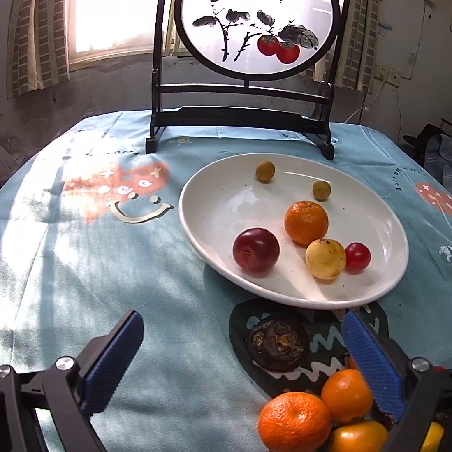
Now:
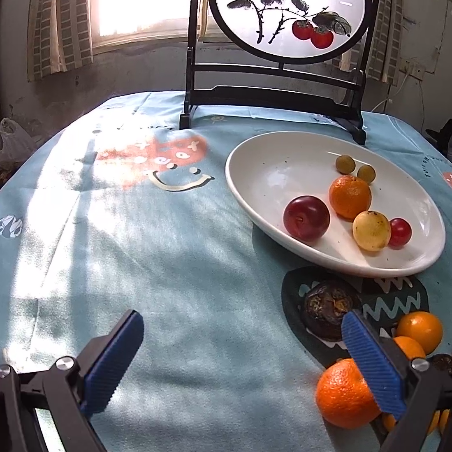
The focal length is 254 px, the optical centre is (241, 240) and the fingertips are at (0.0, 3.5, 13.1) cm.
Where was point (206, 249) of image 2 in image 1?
[159, 284]
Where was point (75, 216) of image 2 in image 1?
[43, 250]
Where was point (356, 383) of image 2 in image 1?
[292, 418]
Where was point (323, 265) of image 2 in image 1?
[271, 298]
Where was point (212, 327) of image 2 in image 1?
[163, 359]
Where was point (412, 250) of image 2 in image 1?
[372, 273]
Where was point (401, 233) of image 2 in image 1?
[359, 258]
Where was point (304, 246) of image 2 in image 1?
[248, 284]
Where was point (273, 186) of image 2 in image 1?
[229, 214]
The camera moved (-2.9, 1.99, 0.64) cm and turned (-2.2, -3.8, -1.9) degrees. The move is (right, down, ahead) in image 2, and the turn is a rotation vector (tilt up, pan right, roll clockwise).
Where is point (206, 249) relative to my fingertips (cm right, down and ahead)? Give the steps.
Match in image 1: (159, 284)
Lens distortion: too large to triangulate
Estimated depth ≈ 20.9 cm
Right of the camera = (x - centre x) · depth / focal length = (206 - 241) · 20.9 / 254 = -2.9 cm
Down from the camera = (y - centre y) · depth / focal length = (249 - 240) · 20.9 / 254 = 0.7 cm
From the fingertips = (right, down, depth) - fingertips = (-2.9, 0.7, 20.9) - (0.0, 3.5, 13.1) = (-2.9, -2.8, 7.8) cm
Is that point where the fingertips would close? no
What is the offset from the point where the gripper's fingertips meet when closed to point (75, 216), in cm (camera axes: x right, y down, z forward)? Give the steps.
Match in image 1: (43, 250)
Lens distortion: too large to triangulate
Estimated depth ≈ 21.8 cm
Right of the camera ≈ -17.0 cm
Down from the camera ≈ -2.4 cm
From the fingertips = (right, down, depth) - fingertips = (-17.0, -2.4, 21.8) - (0.0, 3.5, 13.1) = (-17.0, -5.9, 8.7) cm
Is that point where the fingertips would close? no
